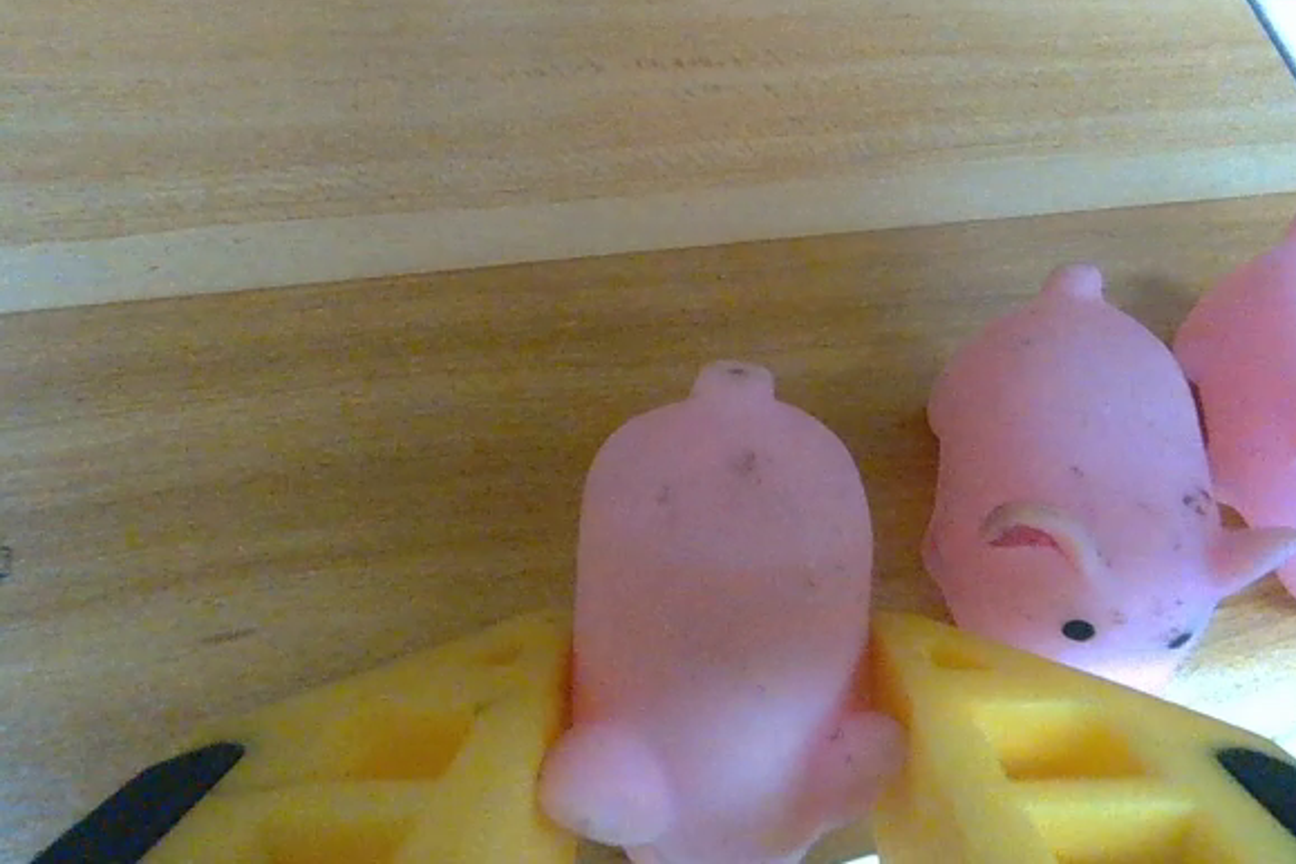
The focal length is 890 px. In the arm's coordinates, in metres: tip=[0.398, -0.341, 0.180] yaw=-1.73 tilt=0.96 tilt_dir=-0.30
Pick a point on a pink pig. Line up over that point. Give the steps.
Pink pig: at (717, 596)
Going straight down, the gripper lands at: (725, 654)
Error right in the image ≈ -0.004 m
Error up in the image ≈ 0.002 m
Image right, in the arm's axes = (cos(yaw), sin(yaw)) = (cos(-1.73), sin(-1.73)) = (-0.159, -0.987)
Image up, in the arm's axes = (-sin(yaw), cos(yaw)) = (0.987, -0.159)
Move = error right · image right + error up · image up = -0.004 · (-0.159, -0.987) + 0.002 · (0.987, -0.159) = (0.003, 0.004) m
Target = tip + move = (0.398, -0.341) + (0.003, 0.004) = (0.401, -0.337) m
Length of the move = √(0.003² + 0.004²) = 0.005 m
Lined up to begin with (within 0.02 m)? 0.005 < 0.02, so yes
